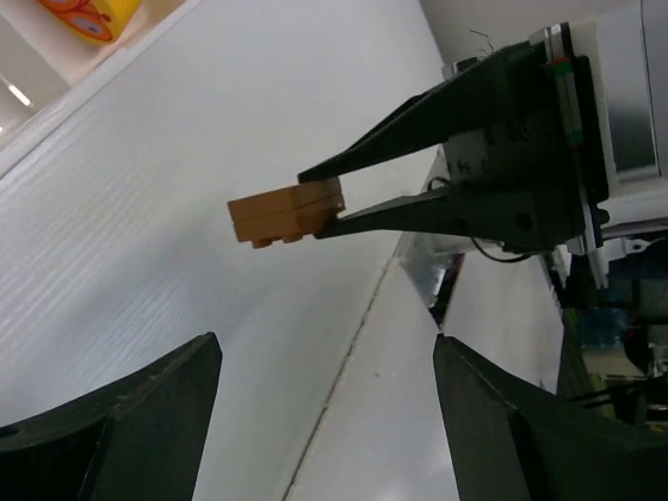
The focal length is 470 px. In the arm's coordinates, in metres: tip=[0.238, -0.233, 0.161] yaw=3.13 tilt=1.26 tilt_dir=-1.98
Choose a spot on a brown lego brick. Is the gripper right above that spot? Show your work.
Brown lego brick: pixel (291, 197)
Where the gripper would land: (103, 363)
Offset right in the image ≈ 0.019 m
Offset up in the image ≈ 0.066 m
Image right, in the arm's axes = (cos(yaw), sin(yaw)) = (cos(3.13), sin(3.13)) = (-1.000, 0.012)
Image up, in the arm's axes = (-sin(yaw), cos(yaw)) = (-0.012, -1.000)
Move = offset right · image right + offset up · image up = 0.019 · (-1.000, 0.012) + 0.066 · (-0.012, -1.000) = (-0.020, -0.066) m
Goal = tip + move = (0.238, -0.233) + (-0.020, -0.066) = (0.218, -0.299) m
Distance to move = √((-0.020)² + (-0.066)²) = 0.069 m
Lined up (within 0.02 m)? 0.069 ≥ 0.02, so no
